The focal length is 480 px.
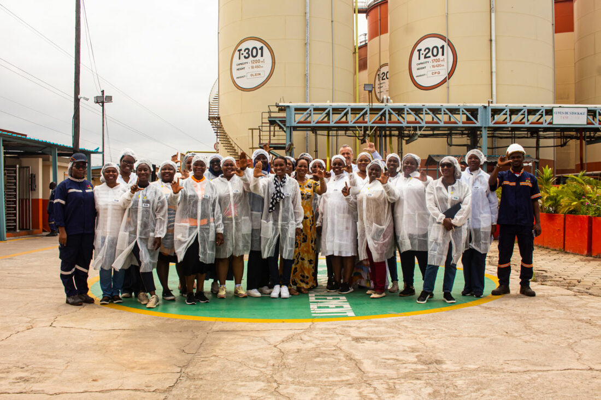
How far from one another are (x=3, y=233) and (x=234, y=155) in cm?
1403

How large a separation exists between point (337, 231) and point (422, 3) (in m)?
20.8

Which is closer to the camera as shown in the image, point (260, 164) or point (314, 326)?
point (314, 326)

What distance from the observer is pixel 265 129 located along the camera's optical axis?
25.6 metres

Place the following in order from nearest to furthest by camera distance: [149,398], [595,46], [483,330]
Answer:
1. [149,398]
2. [483,330]
3. [595,46]

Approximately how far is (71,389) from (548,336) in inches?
165

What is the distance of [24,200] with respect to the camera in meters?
17.1

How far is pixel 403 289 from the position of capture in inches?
274

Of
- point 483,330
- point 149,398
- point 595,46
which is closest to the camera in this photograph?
point 149,398

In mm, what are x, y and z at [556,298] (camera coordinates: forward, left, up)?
(6379, -3379, -1305)

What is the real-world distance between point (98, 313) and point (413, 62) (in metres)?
22.1

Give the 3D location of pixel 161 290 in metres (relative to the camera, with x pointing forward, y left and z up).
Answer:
(7.38, 2.12, -1.39)

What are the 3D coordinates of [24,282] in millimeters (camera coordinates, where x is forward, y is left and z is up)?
(7844, 4474, -1339)

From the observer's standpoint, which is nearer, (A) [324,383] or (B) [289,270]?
(A) [324,383]

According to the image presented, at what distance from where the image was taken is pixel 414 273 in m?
8.84

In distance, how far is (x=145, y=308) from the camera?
617 centimetres

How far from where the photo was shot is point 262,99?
24562mm

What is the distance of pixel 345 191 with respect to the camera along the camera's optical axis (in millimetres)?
6605

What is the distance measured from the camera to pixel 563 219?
1138cm

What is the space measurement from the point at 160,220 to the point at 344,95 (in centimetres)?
2057

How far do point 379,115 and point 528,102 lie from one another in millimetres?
8161

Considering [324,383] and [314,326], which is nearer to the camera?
[324,383]

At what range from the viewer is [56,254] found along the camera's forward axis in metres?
11.6
